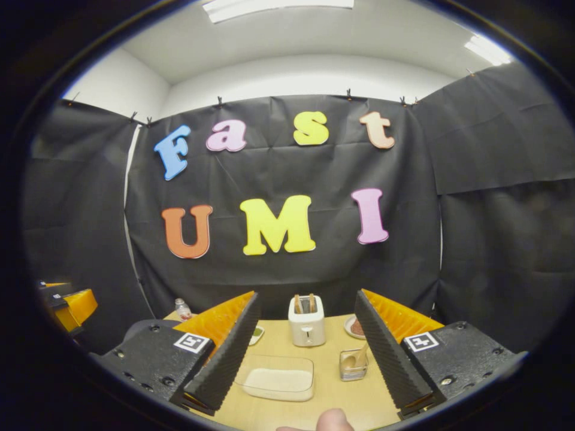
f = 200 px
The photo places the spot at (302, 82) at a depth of 1.12 metres.
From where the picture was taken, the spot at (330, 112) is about 1.05 metres away.
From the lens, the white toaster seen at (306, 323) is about 0.54 metres away.
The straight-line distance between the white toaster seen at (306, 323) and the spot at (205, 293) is 0.63 metres.
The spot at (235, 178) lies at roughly 0.99 metres from the camera.
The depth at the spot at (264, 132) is 1.02 metres.
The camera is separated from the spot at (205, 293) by 0.90 metres.
